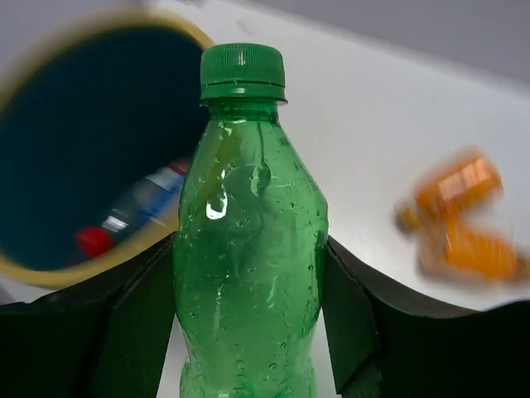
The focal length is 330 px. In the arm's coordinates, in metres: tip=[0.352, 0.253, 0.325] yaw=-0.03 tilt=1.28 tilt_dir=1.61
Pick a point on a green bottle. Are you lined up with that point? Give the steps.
Green bottle: at (252, 236)
Spot straight below the gripper: (251, 240)
Offset right in the image ≈ 0.012 m
Offset up in the image ≈ -0.012 m
Image right, in the arm's axes = (cos(yaw), sin(yaw)) = (cos(-0.03), sin(-0.03)) = (1.000, -0.030)
Image up, in the arm's axes = (-sin(yaw), cos(yaw)) = (0.030, 1.000)
Move = offset right · image right + offset up · image up = 0.012 · (1.000, -0.030) + (-0.012) · (0.030, 1.000) = (0.012, -0.012) m
New position = tip + move = (0.352, 0.253) + (0.012, -0.012) = (0.364, 0.241) m
Distance to move = √(0.012² + (-0.012)²) = 0.017 m
Lined up (within 0.02 m)? 0.017 < 0.02, so yes
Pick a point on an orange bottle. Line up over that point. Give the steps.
Orange bottle: at (468, 182)
Spot straight below the gripper: (251, 240)
Offset right in the image ≈ 0.196 m
Offset up in the image ≈ 0.127 m
Image right, in the arm's axes = (cos(yaw), sin(yaw)) = (cos(-0.03), sin(-0.03)) = (1.000, -0.030)
Image up, in the arm's axes = (-sin(yaw), cos(yaw)) = (0.030, 1.000)
Move = offset right · image right + offset up · image up = 0.196 · (1.000, -0.030) + 0.127 · (0.030, 1.000) = (0.200, 0.121) m
New position = tip + move = (0.352, 0.253) + (0.200, 0.121) = (0.552, 0.374) m
Distance to move = √(0.200² + 0.121²) = 0.234 m
Lined up already (within 0.02 m)? 0.234 ≥ 0.02, so no
